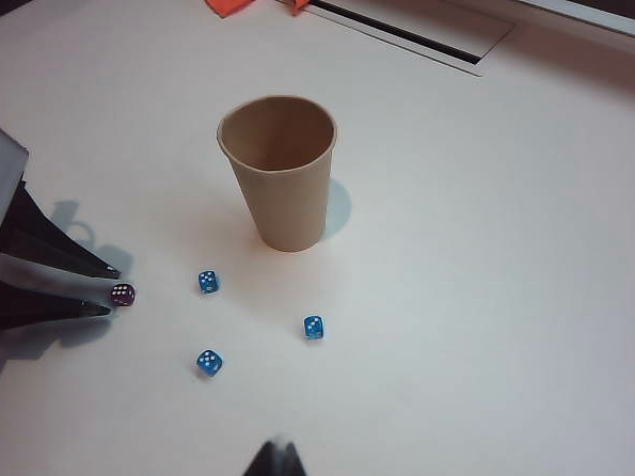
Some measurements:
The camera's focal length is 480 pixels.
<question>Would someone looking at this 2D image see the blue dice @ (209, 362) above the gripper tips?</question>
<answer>Yes.</answer>
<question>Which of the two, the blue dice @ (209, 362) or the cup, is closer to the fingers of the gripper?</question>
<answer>Go with the blue dice.</answer>
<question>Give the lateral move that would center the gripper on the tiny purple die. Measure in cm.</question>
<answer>13.6 cm left to line up with the tiny purple die.</answer>
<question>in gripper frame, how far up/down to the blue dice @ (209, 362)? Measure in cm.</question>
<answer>For the arm to point straight at the blue dice @ (209, 362), its up/down shift in the gripper's frame is 13.5 cm down.</answer>
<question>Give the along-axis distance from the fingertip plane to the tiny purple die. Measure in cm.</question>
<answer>Approx. 20.9 cm.</answer>
